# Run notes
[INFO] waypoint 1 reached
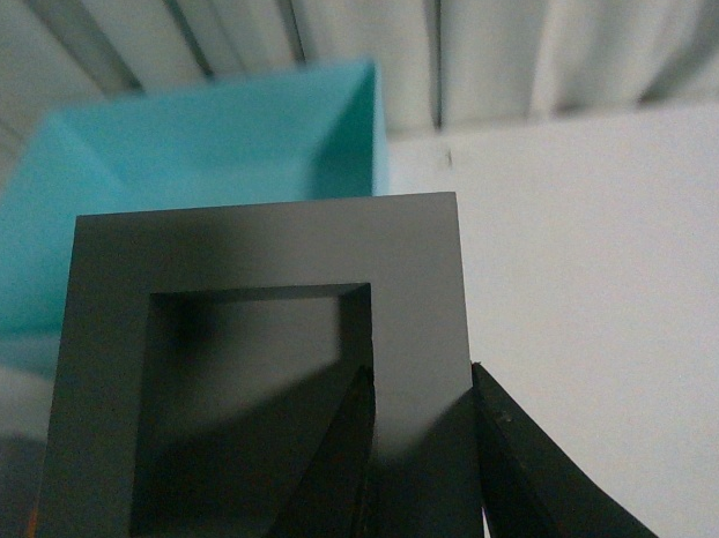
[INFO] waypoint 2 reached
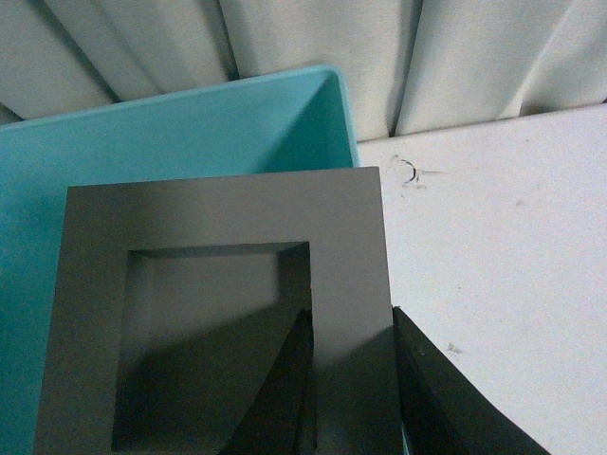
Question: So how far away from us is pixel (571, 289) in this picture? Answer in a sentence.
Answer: The depth is 0.256 metres.

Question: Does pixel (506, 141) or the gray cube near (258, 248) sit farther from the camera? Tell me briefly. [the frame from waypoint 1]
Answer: Pixel (506, 141).

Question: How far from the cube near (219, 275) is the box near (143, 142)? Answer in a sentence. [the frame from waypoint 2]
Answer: That's roughly 0.191 metres.

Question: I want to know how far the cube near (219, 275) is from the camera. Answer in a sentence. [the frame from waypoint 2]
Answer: The depth is 0.106 metres.

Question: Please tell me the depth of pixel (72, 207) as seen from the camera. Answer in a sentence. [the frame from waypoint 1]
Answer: It's roughly 0.435 metres from the lens.

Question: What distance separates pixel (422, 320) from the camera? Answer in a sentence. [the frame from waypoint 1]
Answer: It's 0.090 metres away.

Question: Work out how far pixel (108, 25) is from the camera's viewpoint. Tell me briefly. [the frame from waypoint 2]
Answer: Roughly 0.197 metres.

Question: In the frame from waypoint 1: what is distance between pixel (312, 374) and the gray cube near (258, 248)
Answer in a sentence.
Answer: That's roughly 0.031 metres.

